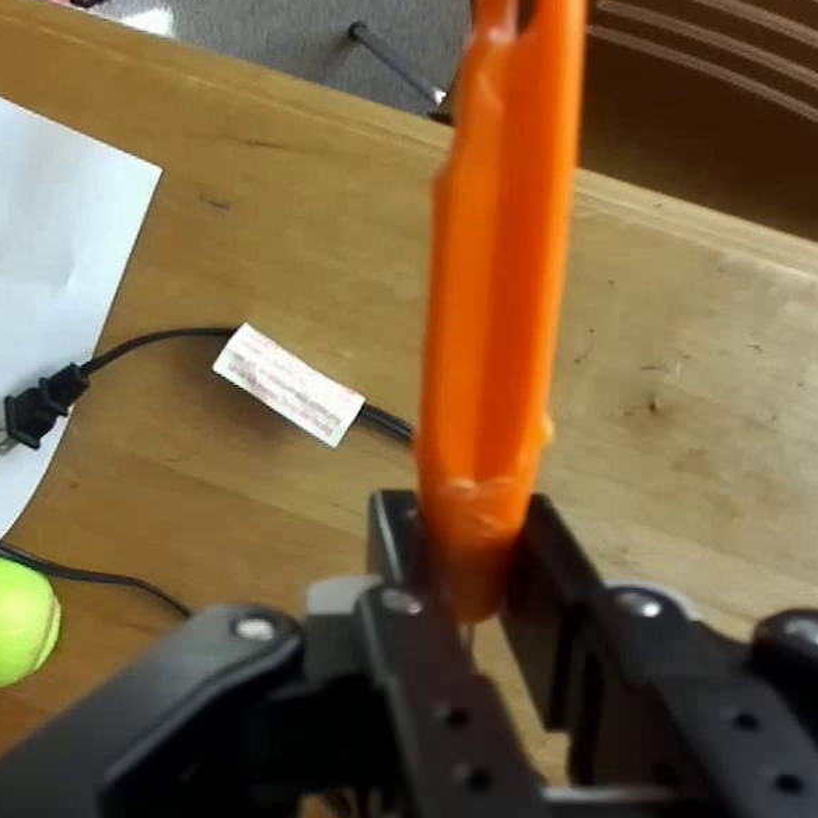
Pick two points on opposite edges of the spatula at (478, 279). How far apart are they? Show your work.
Real span: about 1.7 cm
Edges: (431, 275), (562, 288)
Apparent span = sqrt((562 - 431)^2 + (288 - 275)^2) = 132 px
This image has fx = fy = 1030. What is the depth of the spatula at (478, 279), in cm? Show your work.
Depth = focal length * real span / apparent span = 1030 * 1.7 / 132 = 13.3 cm
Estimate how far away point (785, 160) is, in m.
0.711
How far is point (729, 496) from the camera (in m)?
0.470
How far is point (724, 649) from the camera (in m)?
0.125
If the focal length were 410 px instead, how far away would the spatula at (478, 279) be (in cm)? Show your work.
Depth = focal length * real span / apparent span = 410 * 1.7 / 132 = 5.3 cm
